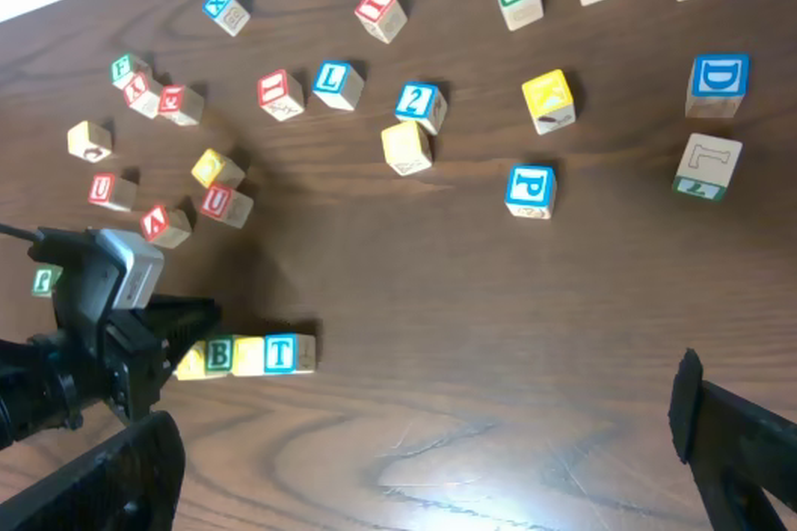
I need to move sideways to line up with the red-lettered cube at (280,88), and the move is 126 millimetres to the left.
I need to move sideways to line up with the yellow block at (545,91), and the move is 92 millimetres to the right.
Aiming the end effector at the yellow block at (545,91) requires, in the camera image, a move up.
In the tool frame, the red-lettered cube at (280,88)'s up/down displacement from the approach line is 27 millimetres up.
The gripper's remaining advance to be level with the yellow block at (545,91) is 300 millimetres.
